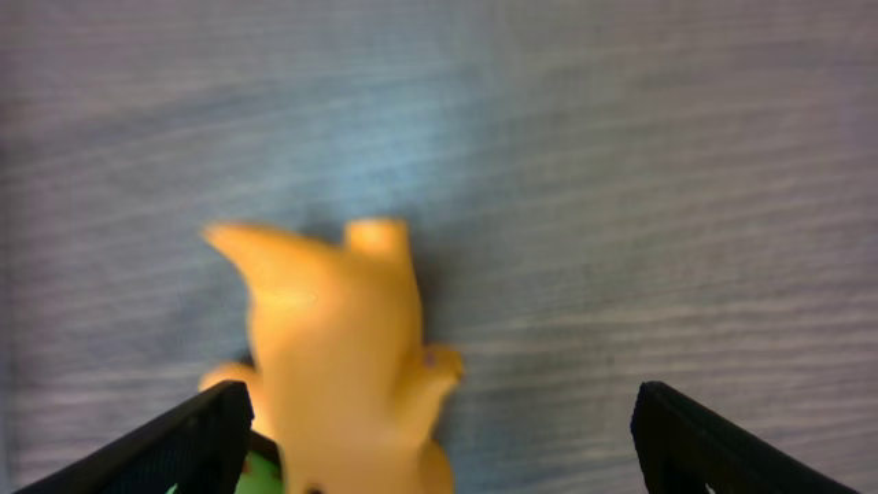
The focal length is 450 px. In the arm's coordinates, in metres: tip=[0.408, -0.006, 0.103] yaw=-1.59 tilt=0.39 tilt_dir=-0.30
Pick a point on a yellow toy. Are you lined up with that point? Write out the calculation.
Yellow toy: at (349, 384)
Where the gripper would land: (416, 339)
Error right in the image ≈ -0.022 m
Error up in the image ≈ -0.011 m
Image right, in the arm's axes = (cos(yaw), sin(yaw)) = (cos(-1.59), sin(-1.59)) = (-0.019, -1.000)
Image up, in the arm's axes = (-sin(yaw), cos(yaw)) = (1.000, -0.019)
Move = error right · image right + error up · image up = -0.022 · (-0.019, -1.000) + (-0.011) · (1.000, -0.019) = (-0.011, 0.022) m
New position = tip + move = (0.408, -0.006) + (-0.011, 0.022) = (0.397, 0.016) m
Distance to move = √((-0.011)² + 0.022²) = 0.025 m
Lined up (within 0.02 m)? 0.025 ≥ 0.02, so no
